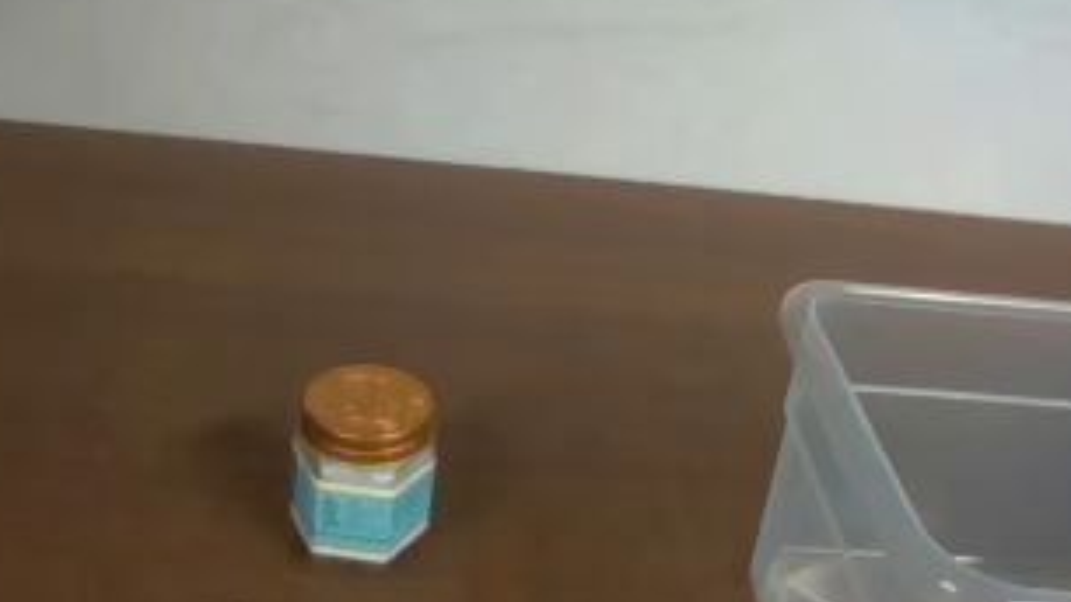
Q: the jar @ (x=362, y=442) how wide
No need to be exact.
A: ~4 cm.
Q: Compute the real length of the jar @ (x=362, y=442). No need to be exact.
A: ~6 cm.
